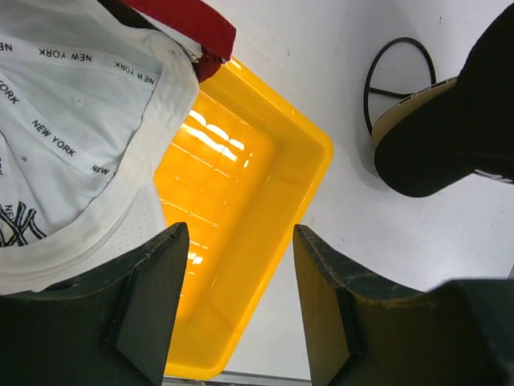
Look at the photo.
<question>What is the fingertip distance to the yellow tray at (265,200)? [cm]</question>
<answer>18 centimetres.</answer>
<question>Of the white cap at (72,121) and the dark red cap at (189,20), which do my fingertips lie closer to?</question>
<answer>The dark red cap.</answer>
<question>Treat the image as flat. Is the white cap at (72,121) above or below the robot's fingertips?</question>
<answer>Above.</answer>
